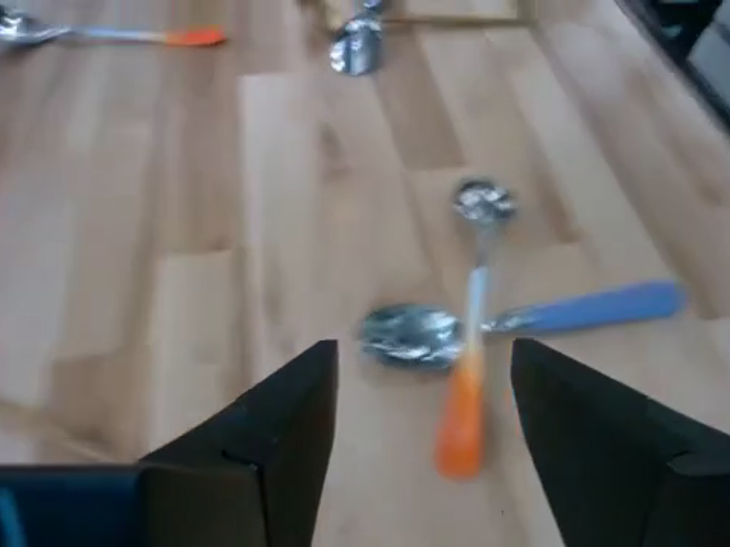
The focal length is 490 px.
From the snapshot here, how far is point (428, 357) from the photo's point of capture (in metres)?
0.22

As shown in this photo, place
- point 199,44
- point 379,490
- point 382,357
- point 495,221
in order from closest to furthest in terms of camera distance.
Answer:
1. point 379,490
2. point 382,357
3. point 495,221
4. point 199,44

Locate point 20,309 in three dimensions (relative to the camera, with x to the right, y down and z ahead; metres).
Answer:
(-0.155, 0.016, 0.227)

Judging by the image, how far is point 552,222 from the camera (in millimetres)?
267

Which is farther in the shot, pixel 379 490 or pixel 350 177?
pixel 350 177

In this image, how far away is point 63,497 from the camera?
3.5 centimetres

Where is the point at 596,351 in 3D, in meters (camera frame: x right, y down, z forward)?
(0.109, 0.037, 0.225)

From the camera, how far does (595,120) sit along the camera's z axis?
12.45 inches

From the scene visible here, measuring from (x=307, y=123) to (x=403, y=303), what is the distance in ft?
0.44

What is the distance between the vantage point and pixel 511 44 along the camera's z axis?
0.36 m

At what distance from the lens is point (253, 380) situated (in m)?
0.21

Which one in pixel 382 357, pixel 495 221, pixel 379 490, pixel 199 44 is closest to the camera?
pixel 379 490

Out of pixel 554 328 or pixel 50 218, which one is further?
pixel 50 218

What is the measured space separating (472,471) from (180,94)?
0.27 meters

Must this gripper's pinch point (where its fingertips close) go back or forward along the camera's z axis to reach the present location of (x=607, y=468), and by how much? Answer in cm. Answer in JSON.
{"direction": "back", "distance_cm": 4.0}

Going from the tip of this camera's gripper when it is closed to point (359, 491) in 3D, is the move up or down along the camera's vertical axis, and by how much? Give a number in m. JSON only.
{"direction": "down", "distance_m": 0.064}

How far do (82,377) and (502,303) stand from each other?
0.19m

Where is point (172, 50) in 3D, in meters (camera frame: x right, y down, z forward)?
(-0.129, -0.149, 0.335)

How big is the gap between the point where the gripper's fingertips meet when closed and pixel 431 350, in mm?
111

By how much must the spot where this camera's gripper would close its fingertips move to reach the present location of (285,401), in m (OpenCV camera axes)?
(-0.027, -0.001, -0.034)

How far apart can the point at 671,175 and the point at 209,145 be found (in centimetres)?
27.7

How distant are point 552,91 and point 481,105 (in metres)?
0.06

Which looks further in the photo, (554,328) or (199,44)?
(199,44)

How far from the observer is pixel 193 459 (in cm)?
5.8

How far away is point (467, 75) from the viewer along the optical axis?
1.102 ft

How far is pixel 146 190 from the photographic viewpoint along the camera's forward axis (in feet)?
0.88

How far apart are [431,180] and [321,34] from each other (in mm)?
156
